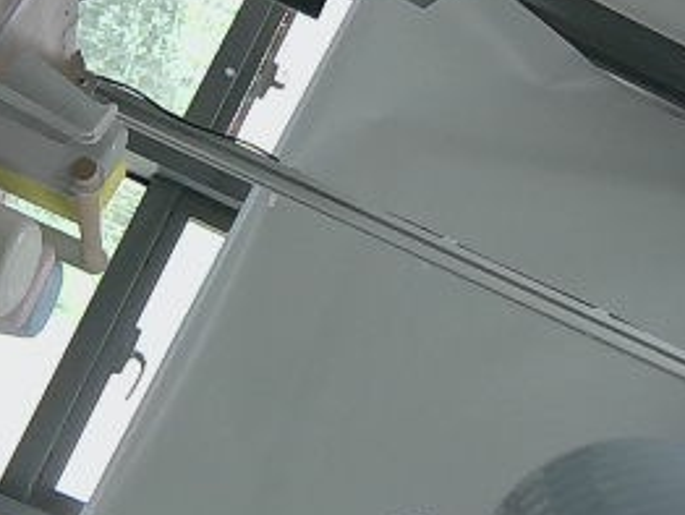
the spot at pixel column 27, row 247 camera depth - 665 millimeters.
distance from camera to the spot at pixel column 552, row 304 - 1447 millimeters.
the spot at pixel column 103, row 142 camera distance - 765 millimeters.
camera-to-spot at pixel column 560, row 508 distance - 211 millimeters.
